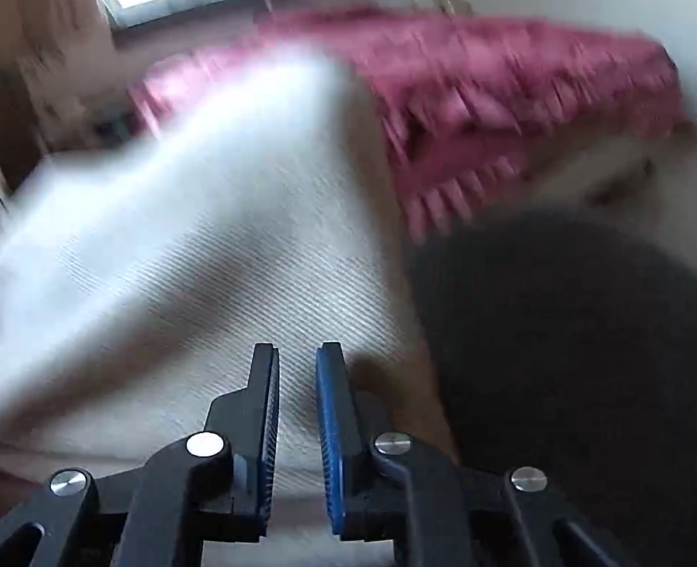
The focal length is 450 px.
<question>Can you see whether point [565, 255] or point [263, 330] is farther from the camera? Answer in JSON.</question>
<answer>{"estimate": "point [565, 255]"}</answer>
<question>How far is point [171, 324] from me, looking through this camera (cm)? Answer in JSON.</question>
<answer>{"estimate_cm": 14.3}</answer>
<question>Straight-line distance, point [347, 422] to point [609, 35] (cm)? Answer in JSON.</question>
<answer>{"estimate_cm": 191.4}</answer>
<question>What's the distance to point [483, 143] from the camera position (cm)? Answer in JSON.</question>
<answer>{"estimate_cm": 85.1}</answer>
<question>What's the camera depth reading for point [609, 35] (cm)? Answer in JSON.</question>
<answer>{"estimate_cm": 135.3}</answer>
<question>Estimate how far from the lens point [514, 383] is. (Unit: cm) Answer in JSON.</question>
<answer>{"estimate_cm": 25.5}</answer>
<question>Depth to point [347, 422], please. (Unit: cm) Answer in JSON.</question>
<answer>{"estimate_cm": 8.4}</answer>
